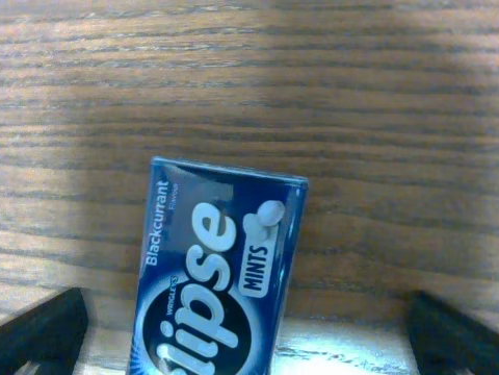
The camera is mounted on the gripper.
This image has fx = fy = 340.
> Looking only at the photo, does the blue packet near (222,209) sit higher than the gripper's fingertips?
yes
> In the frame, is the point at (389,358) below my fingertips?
yes
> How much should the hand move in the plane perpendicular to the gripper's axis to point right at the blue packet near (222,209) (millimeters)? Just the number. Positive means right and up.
(-4, 34)
